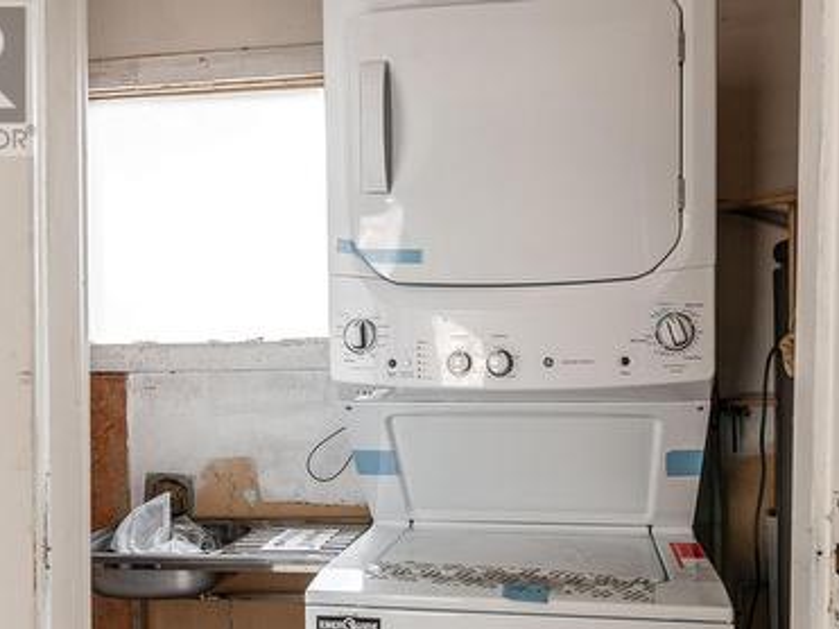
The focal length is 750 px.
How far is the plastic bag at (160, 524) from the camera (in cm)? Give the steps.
Opposite edges: (110, 540), (212, 540)
Actual size ≈ 27.4 cm
Apparent size = 212 - 110 = 102 px
Distance from the camera = focal length × actual size / apparent size = 750 × 27.4 / 102 = 201.5 cm
